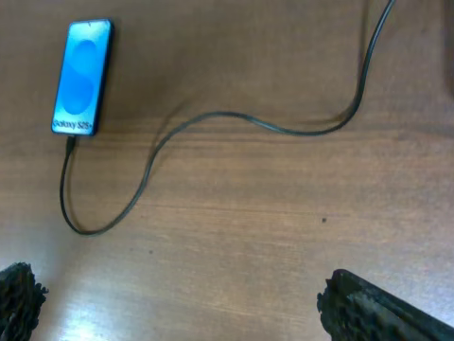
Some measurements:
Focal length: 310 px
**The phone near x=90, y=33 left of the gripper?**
yes

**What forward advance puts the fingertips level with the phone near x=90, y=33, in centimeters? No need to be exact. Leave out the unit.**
39

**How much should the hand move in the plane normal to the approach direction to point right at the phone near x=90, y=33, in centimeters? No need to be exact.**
left 13 / up 7

